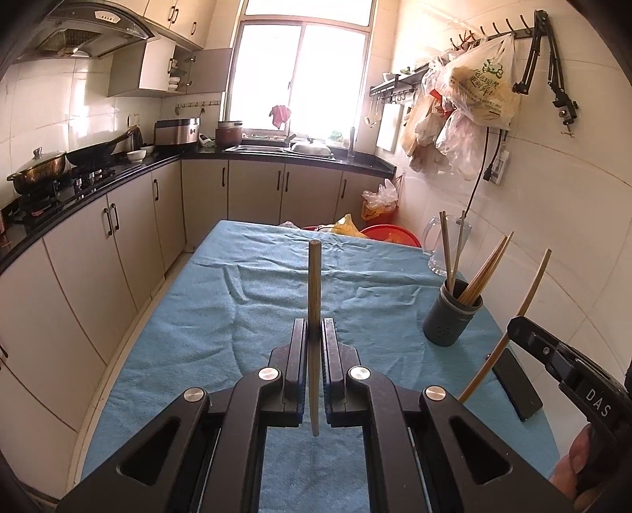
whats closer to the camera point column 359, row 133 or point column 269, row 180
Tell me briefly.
point column 269, row 180
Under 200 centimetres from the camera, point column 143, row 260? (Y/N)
Y
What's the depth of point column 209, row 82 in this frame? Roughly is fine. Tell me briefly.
Maybe 148 centimetres.
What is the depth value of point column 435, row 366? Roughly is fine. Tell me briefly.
34 centimetres, roughly.
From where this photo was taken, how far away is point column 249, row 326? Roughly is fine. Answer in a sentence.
Its depth is about 36 centimetres.
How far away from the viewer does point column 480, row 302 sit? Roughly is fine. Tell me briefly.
Depth: 34 centimetres.
